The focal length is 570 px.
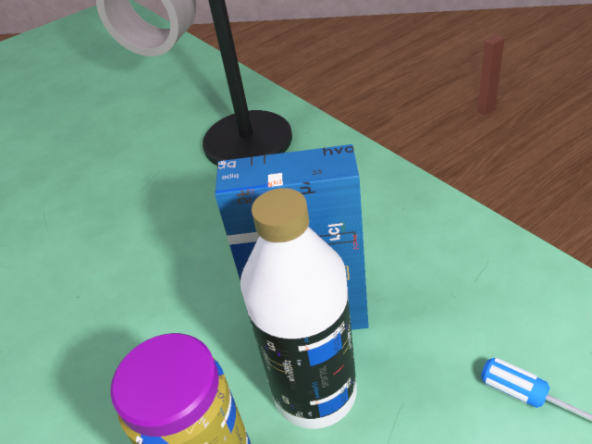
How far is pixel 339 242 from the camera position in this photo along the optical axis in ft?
1.315

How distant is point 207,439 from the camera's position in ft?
1.014

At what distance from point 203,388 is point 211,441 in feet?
0.122

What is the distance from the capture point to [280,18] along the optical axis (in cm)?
282.1

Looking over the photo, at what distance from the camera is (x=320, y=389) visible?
0.380 meters

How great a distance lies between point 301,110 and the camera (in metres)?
0.722

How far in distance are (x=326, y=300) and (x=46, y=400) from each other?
0.274 meters

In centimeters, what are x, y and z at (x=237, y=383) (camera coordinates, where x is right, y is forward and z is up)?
(-4.6, 45.0, -12.7)

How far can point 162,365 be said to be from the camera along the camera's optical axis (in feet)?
1.018

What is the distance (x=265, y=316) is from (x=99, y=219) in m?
0.351

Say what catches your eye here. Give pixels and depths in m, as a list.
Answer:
- screwdriver (522,386): 0.398 m
- bottle (300,313): 0.324 m
- jar (175,394): 0.296 m

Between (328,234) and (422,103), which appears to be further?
(422,103)

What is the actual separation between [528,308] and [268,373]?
22.5cm

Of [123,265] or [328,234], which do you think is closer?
[328,234]

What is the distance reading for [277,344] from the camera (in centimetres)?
34.6

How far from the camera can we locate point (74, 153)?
28.20 inches

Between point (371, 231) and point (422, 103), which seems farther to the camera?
point (422, 103)

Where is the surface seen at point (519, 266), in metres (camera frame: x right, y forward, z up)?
(0.195, 0.499, -0.039)
